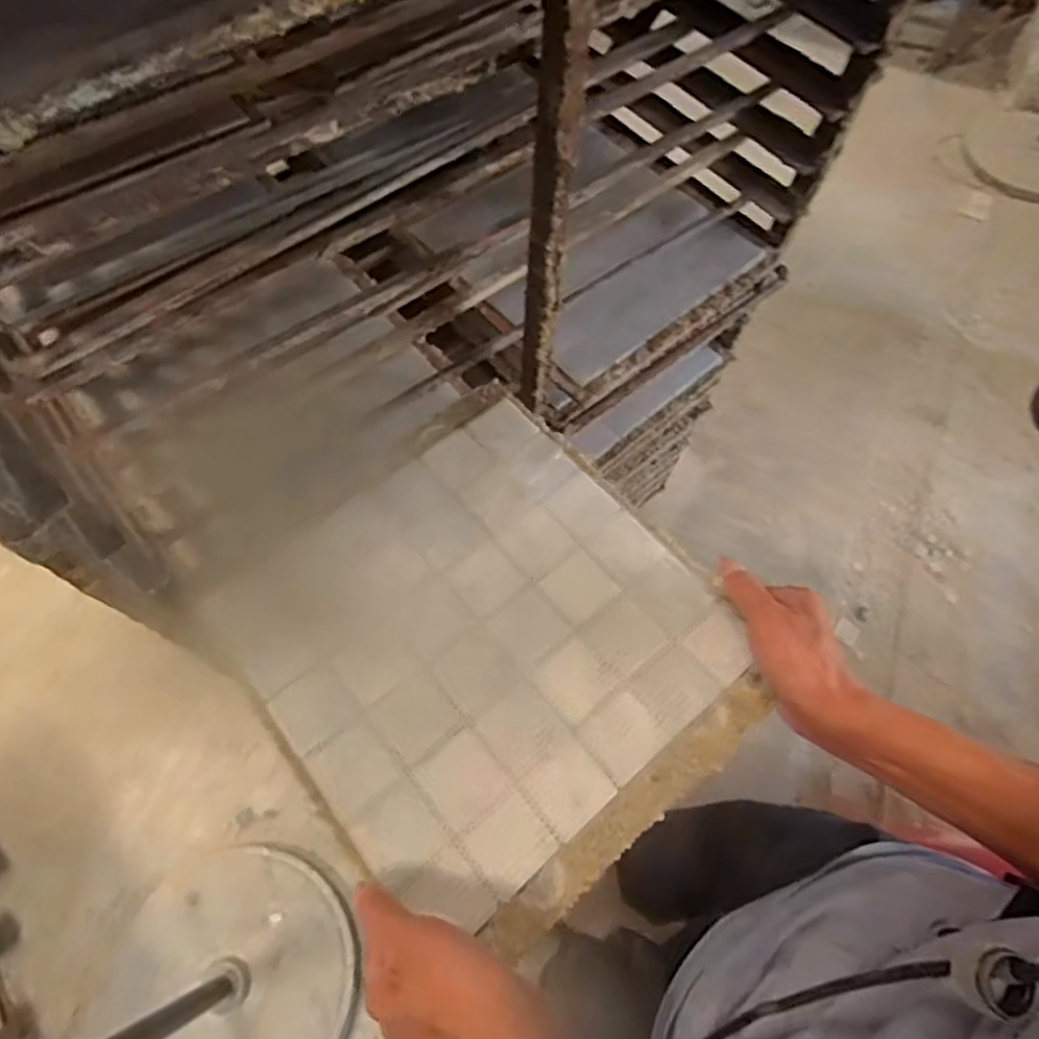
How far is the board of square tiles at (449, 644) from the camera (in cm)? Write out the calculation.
Edge pixels: (270, 546), (542, 941)
Actual size ≈ 34.2 cm
Apparent size = sqrt((542 - 270)^2 + (941 - 546)^2) = 480 px
Focal length ≈ 660 px
Depth = focal length * actual size / apparent size = 660 * 34.2 / 480 = 47.0 cm
